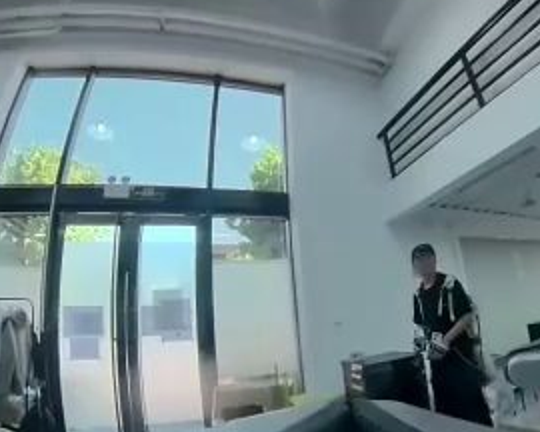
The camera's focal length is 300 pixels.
Depth estimate for point [315, 275], please.
It's roughly 3.79 meters from the lens.
Depth order question: does point [497, 97] come after point [277, 287] going away from the camera?
no
point [97, 327] vs point [191, 165], which is further away
Point [191, 165] is the more distant one.
i need the depth for point [85, 285]
Looks like 3.50 meters.
Given 7 meters, is point [131, 271] nearer the camera than that?
yes
Could you tell me how far apart point [97, 327] and point [191, 165] really are?
I'd say 2.36 meters.
